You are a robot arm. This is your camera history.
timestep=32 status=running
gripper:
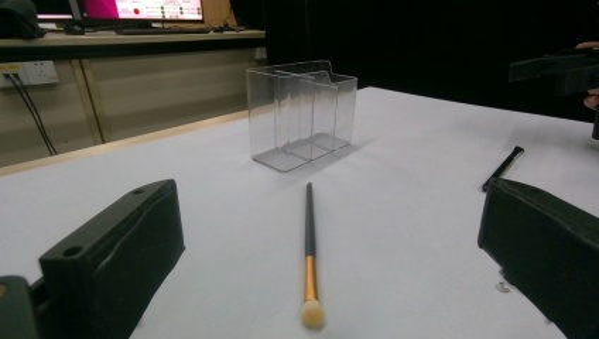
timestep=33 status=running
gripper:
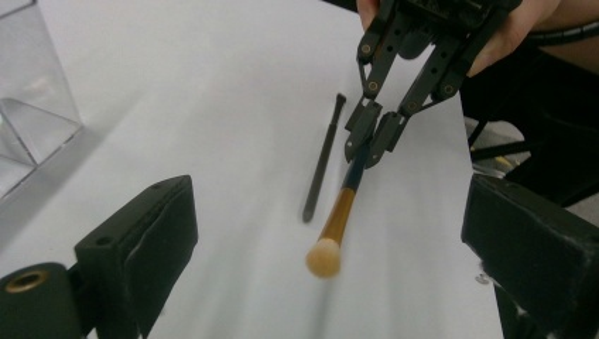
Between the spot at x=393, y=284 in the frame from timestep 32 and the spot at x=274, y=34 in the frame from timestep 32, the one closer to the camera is the spot at x=393, y=284 in the frame from timestep 32.
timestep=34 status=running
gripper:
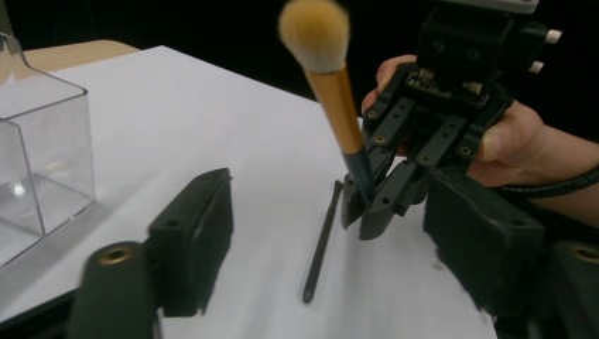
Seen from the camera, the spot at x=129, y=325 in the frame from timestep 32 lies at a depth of 6 centimetres.
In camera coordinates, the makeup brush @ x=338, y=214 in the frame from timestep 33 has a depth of 12 centimetres.
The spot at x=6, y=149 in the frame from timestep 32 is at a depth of 107 centimetres.
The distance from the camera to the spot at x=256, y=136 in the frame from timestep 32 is 34 centimetres.
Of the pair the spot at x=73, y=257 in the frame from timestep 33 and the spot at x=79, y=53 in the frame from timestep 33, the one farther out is the spot at x=79, y=53 in the frame from timestep 33.
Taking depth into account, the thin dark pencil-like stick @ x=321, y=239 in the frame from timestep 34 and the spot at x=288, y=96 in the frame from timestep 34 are 30 centimetres apart.
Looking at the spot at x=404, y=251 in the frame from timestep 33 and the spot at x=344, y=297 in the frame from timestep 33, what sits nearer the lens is the spot at x=344, y=297 in the frame from timestep 33.
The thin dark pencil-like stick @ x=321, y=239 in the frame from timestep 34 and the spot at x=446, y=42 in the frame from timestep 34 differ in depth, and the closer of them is the spot at x=446, y=42 in the frame from timestep 34.
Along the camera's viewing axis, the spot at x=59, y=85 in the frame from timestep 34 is 18 centimetres out.
